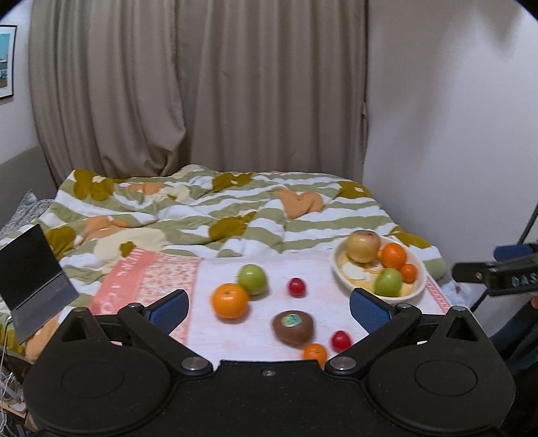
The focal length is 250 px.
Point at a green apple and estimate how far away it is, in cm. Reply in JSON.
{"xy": [251, 278], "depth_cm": 40.8}
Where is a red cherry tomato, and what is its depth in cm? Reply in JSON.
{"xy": [340, 340], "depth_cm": 32.8}
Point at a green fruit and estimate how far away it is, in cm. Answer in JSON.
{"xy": [387, 285], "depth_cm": 39.2}
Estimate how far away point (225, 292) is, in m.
0.374
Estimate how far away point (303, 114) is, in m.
1.390
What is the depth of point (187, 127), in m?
1.330
